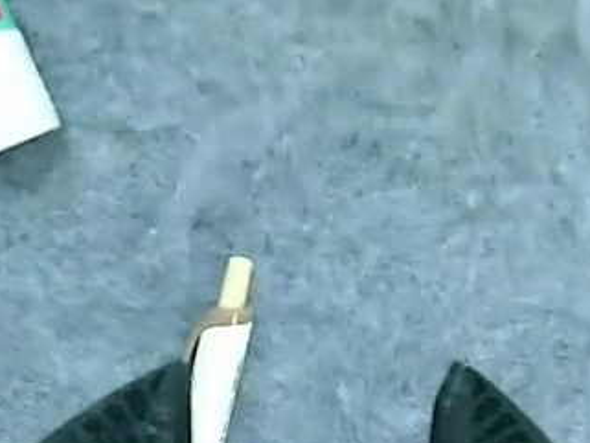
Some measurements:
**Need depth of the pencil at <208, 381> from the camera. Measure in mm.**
~185mm

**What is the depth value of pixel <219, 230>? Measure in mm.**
~187mm

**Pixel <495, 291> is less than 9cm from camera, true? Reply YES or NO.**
NO

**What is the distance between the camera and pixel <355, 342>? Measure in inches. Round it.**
~7in

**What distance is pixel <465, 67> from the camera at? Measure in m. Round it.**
~0.18m

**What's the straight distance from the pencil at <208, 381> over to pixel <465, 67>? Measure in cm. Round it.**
~9cm

